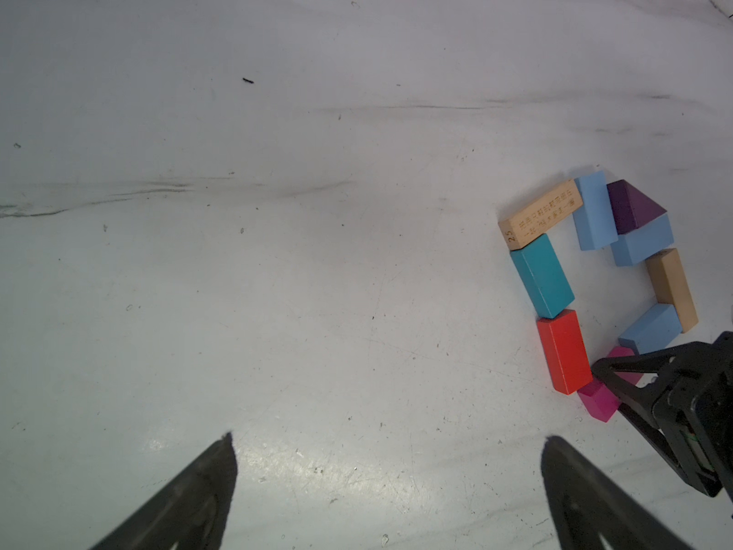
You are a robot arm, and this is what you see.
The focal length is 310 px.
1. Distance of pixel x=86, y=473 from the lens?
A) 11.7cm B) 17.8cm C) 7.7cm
B)
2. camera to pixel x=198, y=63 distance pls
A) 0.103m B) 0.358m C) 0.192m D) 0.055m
C)
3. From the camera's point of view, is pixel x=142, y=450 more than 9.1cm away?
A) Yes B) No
A)
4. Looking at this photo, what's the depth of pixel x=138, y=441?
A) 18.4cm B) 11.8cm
A)
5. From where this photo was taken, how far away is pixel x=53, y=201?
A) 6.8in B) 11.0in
A)
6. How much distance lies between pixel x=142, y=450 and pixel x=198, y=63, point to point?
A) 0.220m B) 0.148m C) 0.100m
A)
